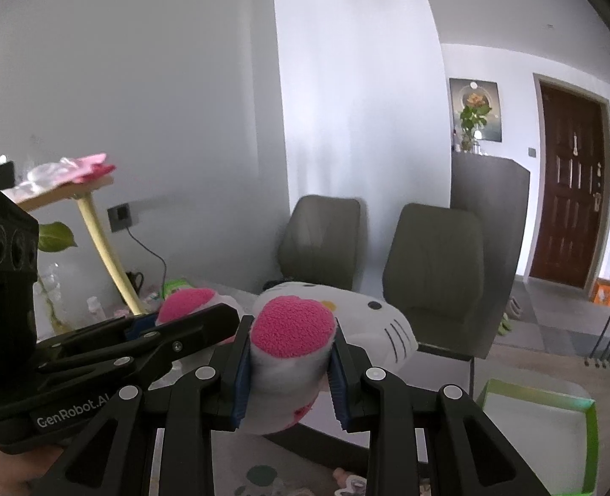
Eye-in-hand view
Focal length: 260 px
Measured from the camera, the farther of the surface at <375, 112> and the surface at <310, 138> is the surface at <310, 138>.
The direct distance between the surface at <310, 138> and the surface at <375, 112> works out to 37.5 cm.
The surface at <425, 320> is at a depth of 102.7 cm.
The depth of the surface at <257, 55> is 104.8 cm.
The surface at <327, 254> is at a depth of 121.5 cm.
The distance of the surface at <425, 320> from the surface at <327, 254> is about 54.0 cm.
